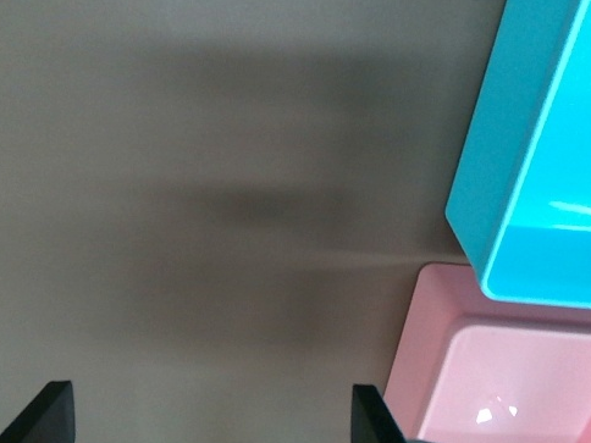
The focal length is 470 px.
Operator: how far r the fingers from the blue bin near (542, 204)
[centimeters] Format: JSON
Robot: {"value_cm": 34.5}
